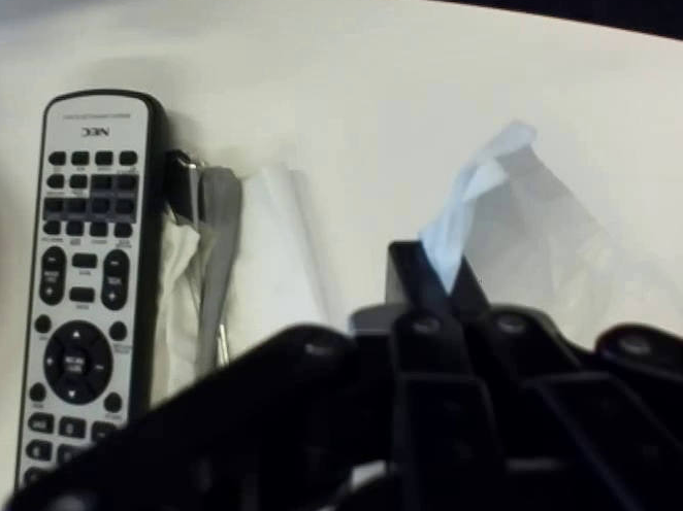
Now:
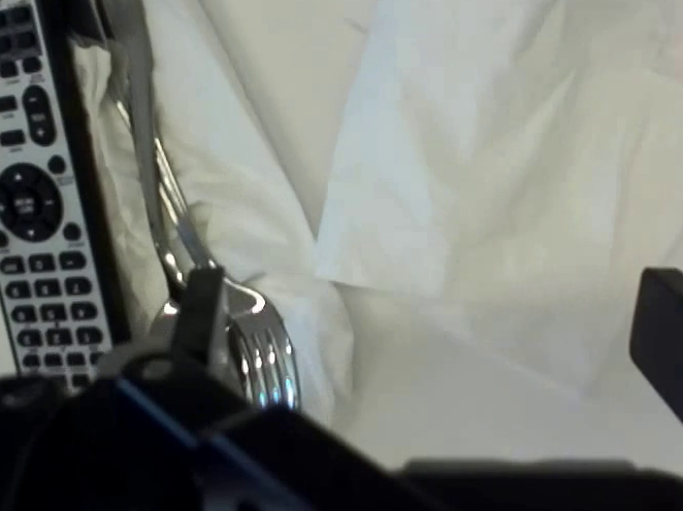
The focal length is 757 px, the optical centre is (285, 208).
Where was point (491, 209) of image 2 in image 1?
hidden
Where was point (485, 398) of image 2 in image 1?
out of view
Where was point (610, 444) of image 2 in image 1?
out of view
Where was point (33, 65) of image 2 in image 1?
[124, 230]
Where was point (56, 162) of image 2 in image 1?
[118, 328]
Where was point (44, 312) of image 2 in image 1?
hidden
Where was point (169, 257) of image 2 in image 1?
hidden
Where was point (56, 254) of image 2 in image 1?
[89, 422]
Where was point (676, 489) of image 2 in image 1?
on the gripper
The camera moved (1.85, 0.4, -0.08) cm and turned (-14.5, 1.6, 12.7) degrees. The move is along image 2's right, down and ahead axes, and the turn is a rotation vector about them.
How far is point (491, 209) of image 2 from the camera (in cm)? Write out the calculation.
Match in image 1: hidden, so can't triangulate
Depth ≈ 24.0 cm
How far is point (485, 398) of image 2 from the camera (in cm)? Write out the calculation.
Match in image 1: out of view, so can't triangulate
Depth ≈ 25.6 cm
